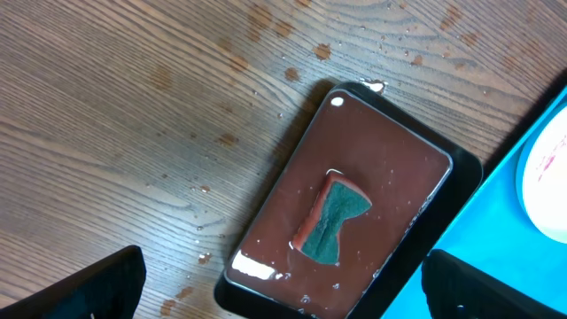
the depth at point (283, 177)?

31.2 centimeters

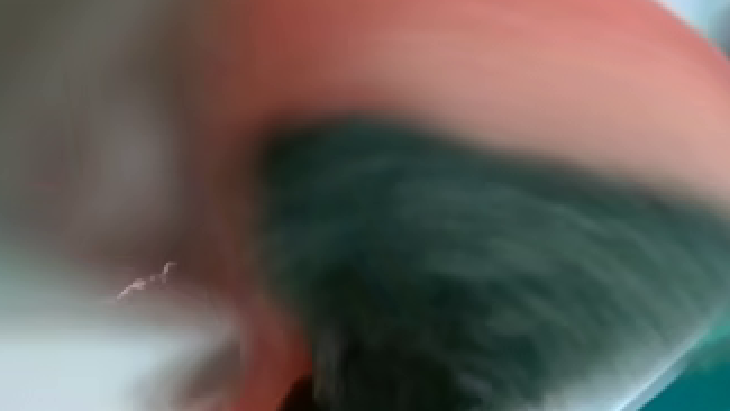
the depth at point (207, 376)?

9.7 centimeters

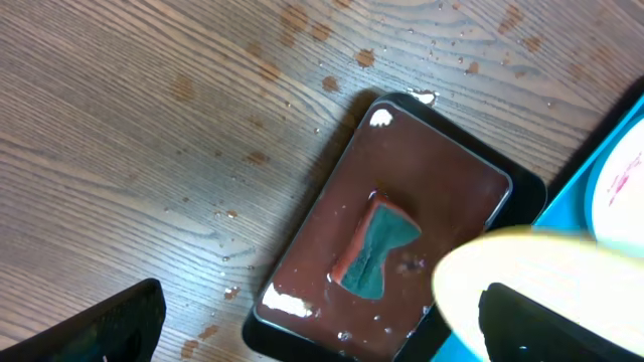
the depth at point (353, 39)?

28.2 centimeters

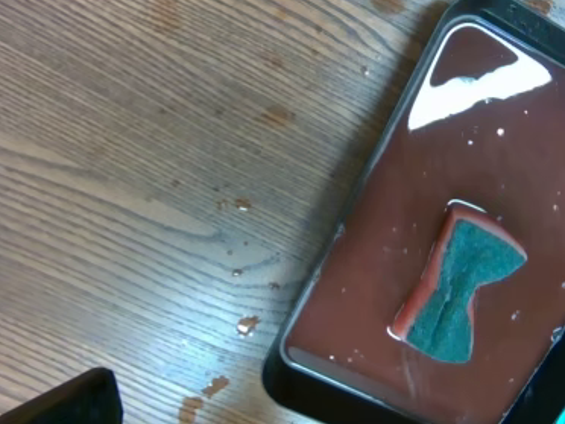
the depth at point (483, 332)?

32.0 centimeters

